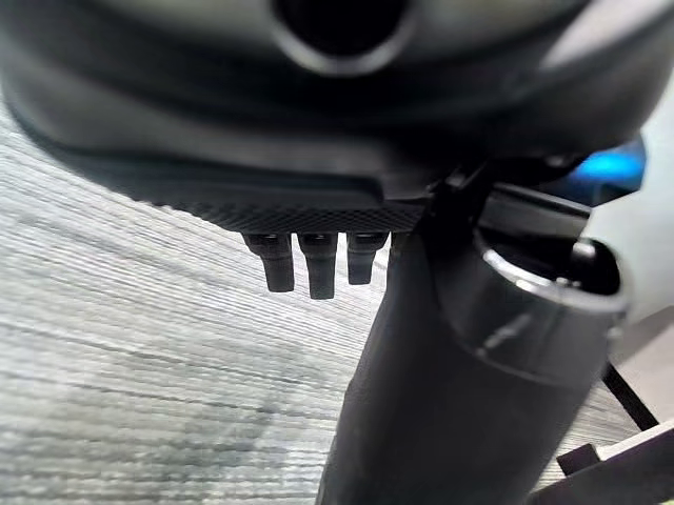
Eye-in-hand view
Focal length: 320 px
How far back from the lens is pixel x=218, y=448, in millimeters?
Its depth is about 175 mm.

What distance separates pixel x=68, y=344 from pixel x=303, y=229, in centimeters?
It's about 15.6 cm.

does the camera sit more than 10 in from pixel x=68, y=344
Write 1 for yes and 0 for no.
0

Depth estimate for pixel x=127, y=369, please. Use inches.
Maybe 6.8 in.

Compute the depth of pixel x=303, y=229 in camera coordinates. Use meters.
The camera is 0.094 m from pixel x=303, y=229.

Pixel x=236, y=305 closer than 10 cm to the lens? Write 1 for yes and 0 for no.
0

